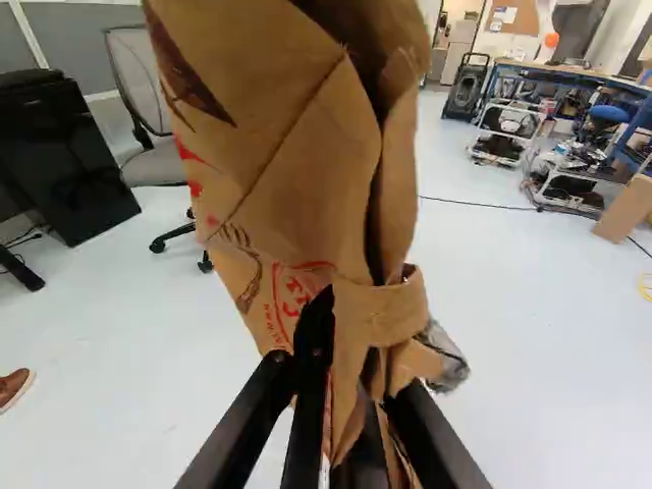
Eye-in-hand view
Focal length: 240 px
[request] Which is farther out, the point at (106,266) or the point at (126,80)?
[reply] The point at (106,266).
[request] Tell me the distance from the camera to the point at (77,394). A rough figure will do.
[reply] 876 mm.
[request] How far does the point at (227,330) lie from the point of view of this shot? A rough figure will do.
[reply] 1101 mm.
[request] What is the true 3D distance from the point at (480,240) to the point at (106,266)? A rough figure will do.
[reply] 2351 mm.
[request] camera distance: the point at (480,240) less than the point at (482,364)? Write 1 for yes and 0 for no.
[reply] 0
